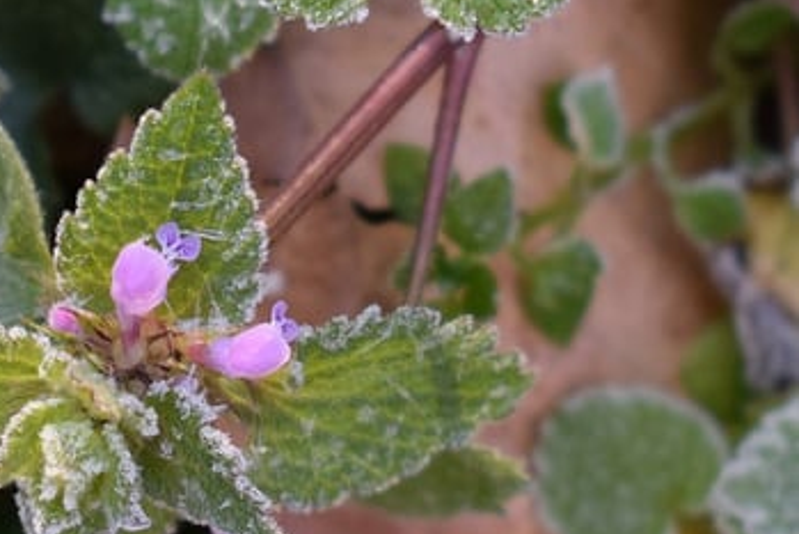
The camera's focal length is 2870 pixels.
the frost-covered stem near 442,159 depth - 16 cm
